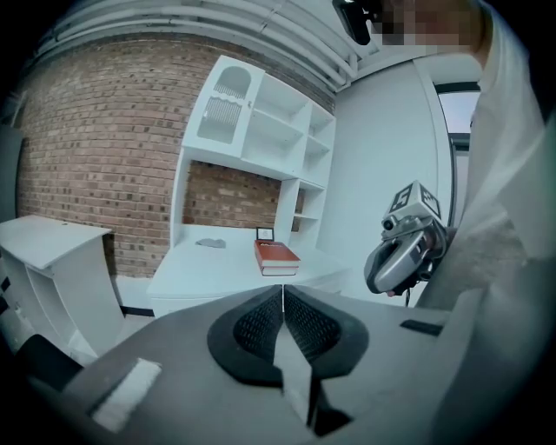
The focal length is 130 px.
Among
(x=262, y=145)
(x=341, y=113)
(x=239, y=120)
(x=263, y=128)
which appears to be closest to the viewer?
(x=239, y=120)

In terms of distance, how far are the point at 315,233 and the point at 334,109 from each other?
1.61m

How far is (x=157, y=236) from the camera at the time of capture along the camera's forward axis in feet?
2.42

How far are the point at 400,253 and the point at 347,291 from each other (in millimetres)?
1192

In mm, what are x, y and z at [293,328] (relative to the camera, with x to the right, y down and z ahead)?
(11, 86, 86)

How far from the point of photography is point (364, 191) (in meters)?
1.02

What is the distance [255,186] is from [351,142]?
1056mm

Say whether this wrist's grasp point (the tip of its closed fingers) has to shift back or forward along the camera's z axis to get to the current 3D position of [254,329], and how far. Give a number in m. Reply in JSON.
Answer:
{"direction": "back", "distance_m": 0.046}

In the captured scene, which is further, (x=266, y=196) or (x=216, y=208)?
(x=266, y=196)

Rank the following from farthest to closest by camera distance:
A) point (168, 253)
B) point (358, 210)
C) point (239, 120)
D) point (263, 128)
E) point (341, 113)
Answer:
point (341, 113) > point (358, 210) > point (263, 128) > point (239, 120) > point (168, 253)

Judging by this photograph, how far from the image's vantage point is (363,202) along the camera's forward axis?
1.02 meters

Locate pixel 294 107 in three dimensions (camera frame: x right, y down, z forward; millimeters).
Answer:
(129, -942, 904)

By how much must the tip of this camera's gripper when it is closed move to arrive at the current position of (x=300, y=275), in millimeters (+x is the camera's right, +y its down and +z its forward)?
(87, 209, 463)

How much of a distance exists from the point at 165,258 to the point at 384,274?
0.70 m

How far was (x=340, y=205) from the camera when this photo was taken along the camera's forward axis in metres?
1.20

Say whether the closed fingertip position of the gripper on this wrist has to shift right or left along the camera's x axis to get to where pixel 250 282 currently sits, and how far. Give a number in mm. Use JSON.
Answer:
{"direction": "left", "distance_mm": 117}

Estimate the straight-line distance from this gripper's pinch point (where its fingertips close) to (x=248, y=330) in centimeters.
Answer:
5.8

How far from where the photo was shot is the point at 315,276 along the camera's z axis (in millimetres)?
587

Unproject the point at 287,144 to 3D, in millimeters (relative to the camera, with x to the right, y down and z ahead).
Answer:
(69, -610, 989)

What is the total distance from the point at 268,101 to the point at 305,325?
131.2 cm

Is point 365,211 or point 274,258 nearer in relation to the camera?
point 274,258

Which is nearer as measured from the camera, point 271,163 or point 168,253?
point 168,253

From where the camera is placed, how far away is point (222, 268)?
50.5 cm

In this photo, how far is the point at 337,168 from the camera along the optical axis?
49.65 inches

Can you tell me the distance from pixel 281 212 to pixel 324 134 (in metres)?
0.82

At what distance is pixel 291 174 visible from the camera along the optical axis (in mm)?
834

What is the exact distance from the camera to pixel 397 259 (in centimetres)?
12.5
